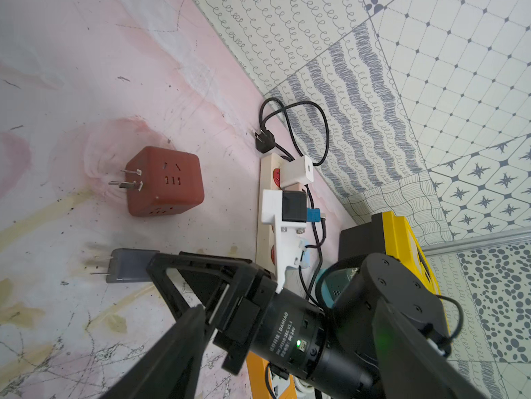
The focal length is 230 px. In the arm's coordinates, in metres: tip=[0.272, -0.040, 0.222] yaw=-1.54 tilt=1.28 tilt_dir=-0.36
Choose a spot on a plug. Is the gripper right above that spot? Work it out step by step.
Plug: at (264, 139)
Where the gripper would land: (104, 343)
Gap right in the picture ≈ 0.130 m
Gap up in the picture ≈ 0.322 m
Picture right, in the arm's axes = (cos(yaw), sin(yaw)) = (cos(-1.54), sin(-1.54)) = (0.031, -1.000)
Picture up, in the arm's axes = (-sin(yaw), cos(yaw)) = (1.000, 0.031)
Move = gap right × picture right + gap up × picture up = 0.130 × (0.031, -1.000) + 0.322 × (1.000, 0.031) = (0.326, -0.120) m
Target = tip + move = (0.272, -0.040) + (0.326, -0.120) = (0.598, -0.160) m
Distance to move = √(0.326² + (-0.120)²) = 0.347 m
Lined up (within 0.02 m)? 0.347 ≥ 0.02, so no
